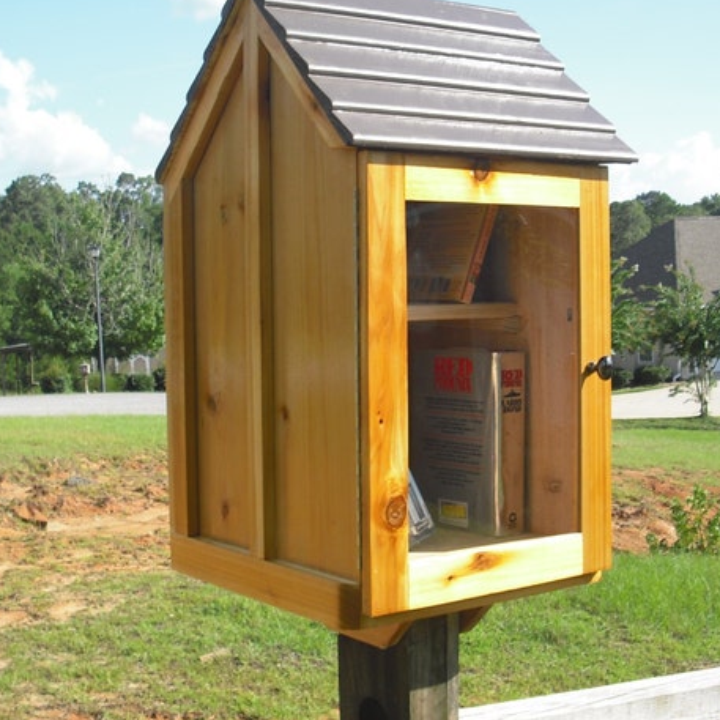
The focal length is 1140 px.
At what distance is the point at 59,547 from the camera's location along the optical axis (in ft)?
27.8

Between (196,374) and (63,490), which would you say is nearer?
(196,374)

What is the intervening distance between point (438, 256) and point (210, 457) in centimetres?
61

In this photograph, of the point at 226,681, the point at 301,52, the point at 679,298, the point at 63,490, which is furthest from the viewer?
the point at 679,298

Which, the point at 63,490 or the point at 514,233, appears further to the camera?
the point at 63,490

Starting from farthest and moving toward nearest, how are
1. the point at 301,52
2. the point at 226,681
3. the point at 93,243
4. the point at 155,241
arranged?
the point at 155,241 → the point at 93,243 → the point at 226,681 → the point at 301,52

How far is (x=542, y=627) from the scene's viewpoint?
5.73 metres

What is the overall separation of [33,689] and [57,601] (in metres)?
1.47

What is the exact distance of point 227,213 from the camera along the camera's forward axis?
220cm

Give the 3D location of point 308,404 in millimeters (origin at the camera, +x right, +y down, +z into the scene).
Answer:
(-90, 76, 1985)

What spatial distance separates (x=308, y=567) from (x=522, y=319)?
2.18ft

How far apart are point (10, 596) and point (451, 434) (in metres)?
5.49

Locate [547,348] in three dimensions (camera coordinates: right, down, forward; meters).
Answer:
(0.37, -0.02, 2.23)

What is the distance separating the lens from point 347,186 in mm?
1864

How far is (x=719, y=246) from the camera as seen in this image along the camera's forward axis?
35.0 meters

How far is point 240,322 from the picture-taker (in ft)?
7.06

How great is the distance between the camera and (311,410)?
1.98m

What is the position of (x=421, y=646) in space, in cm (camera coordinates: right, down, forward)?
(12, 56, 224)

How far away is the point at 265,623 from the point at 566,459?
4.25m

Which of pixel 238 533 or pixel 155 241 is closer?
pixel 238 533

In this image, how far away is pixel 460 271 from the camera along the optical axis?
2.22m

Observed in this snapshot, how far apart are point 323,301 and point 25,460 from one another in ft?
30.6

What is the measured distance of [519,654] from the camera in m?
5.43
